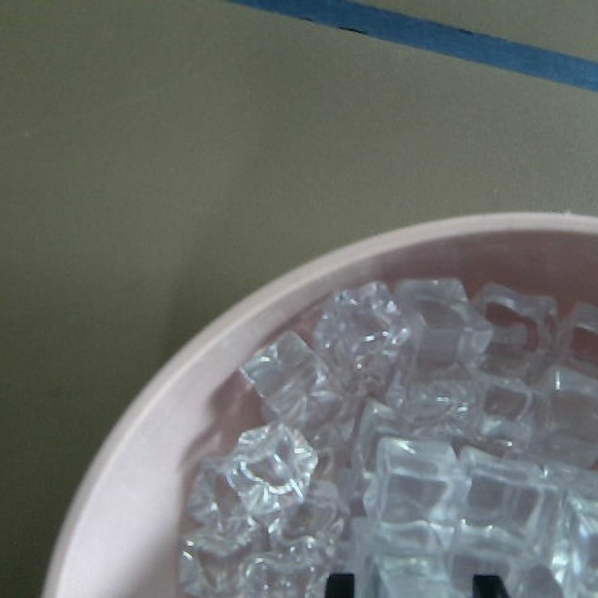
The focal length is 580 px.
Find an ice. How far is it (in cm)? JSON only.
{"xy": [521, 318], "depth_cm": 17.2}
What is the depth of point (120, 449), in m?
0.115
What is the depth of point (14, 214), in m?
0.205
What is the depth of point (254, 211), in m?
0.208
